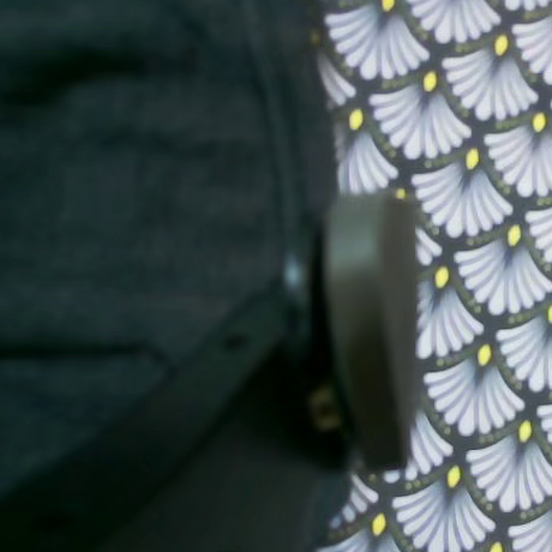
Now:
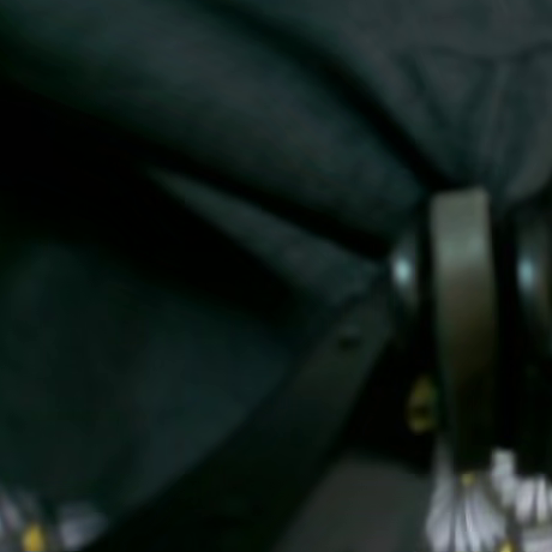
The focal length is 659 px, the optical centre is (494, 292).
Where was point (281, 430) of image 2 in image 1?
on the gripper
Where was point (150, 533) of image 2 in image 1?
on the gripper
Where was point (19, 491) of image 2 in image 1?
out of view
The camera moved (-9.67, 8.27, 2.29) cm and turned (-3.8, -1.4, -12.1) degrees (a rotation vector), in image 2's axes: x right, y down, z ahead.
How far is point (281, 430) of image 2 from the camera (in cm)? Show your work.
Match in image 1: it moves with the camera, so can't triangulate
Depth ≈ 6.9 cm
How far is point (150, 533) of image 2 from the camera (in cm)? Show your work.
Match in image 1: it moves with the camera, so can't triangulate
Depth ≈ 5.5 cm
